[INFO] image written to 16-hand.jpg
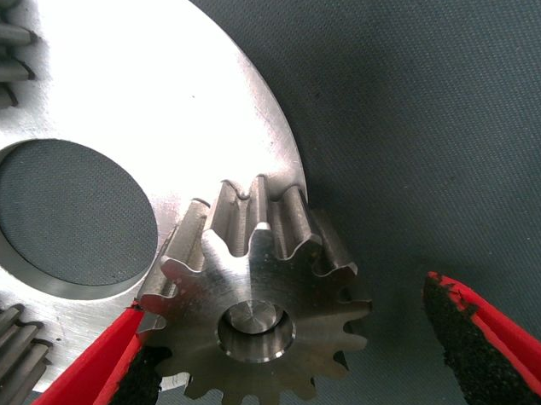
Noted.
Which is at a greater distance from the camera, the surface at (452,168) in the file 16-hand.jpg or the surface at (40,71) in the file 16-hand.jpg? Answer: the surface at (452,168) in the file 16-hand.jpg
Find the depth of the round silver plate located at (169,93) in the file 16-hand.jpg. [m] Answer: 0.083 m
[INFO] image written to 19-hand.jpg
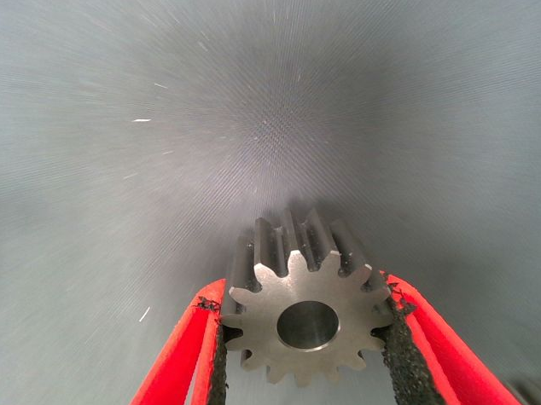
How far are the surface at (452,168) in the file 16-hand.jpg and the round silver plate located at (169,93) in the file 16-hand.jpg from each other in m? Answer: 0.086 m
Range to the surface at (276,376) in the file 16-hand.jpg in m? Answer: 0.075 m
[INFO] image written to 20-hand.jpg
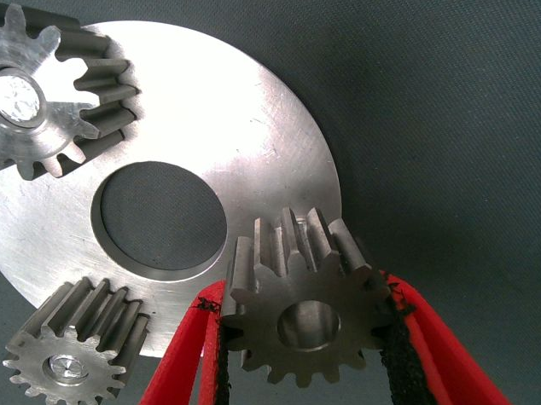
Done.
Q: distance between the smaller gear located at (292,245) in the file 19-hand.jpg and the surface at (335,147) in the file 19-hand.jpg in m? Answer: 0.041 m
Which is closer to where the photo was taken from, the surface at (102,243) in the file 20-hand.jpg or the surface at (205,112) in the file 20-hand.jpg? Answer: the surface at (205,112) in the file 20-hand.jpg
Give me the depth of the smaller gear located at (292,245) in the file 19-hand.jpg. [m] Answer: 0.074 m
